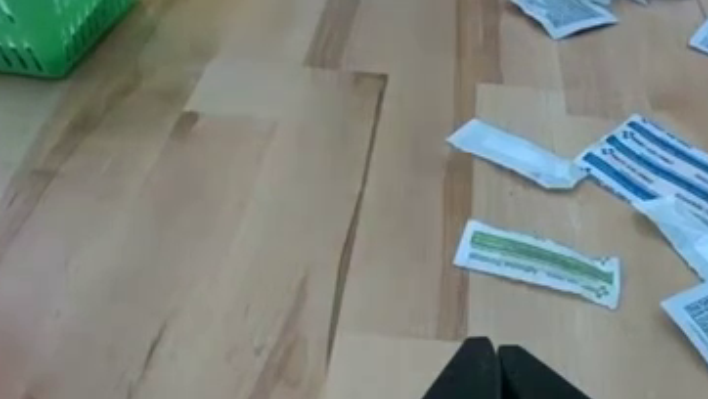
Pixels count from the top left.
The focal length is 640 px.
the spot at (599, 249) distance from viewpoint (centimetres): 23.2
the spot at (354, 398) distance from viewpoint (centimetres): 19.1
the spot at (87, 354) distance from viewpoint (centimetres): 20.7
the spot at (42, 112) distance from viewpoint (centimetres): 30.1
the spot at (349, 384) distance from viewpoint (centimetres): 19.5
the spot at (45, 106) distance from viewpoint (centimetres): 30.4
